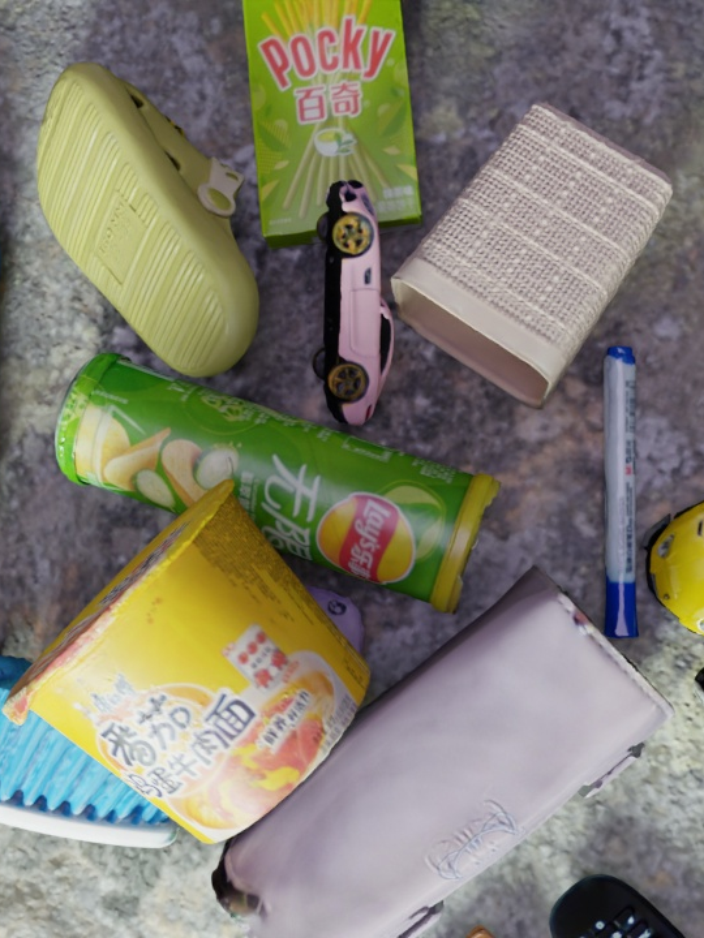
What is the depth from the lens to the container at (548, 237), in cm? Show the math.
Edges: (603, 136), (455, 358)
Real size across the line of sight ≈ 13.0 cm
Apparent size = sqrt((603 - 455)^2 + (358 - 136)^2) = 267 px
Focal length ≈ 1200 px
Depth = focal length * real size / apparent size = 1200 * 13.0 / 267 = 58.4 cm
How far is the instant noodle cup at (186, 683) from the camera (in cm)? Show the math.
Edges: (3, 712), (233, 482)
Real size across the line of sight ≈ 14.6 cm
Apparent size = sqrt((233 - 3)^2 + (712 - 482)^2) = 325 px
Depth = focal length * real size / apparent size = 1200 * 14.6 / 325 = 53.9 cm
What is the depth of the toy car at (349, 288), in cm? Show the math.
Edges: (359, 181), (350, 425)
Real size across the line of sight ≈ 12.3 cm
Apparent size = sqrt((359 - 350)^2 + (425 - 181)^2) = 244 px
Depth = focal length * real size / apparent size = 1200 * 12.3 / 244 = 60.5 cm
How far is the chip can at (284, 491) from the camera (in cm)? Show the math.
Edges: (62, 402), (472, 545)
Real size across the line of sight ≈ 21.9 cm
Apparent size = sqrt((472 - 62)^2 + (545 - 402)^2) = 434 px
Depth = focal length * real size / apparent size = 1200 * 21.9 / 434 = 60.6 cm
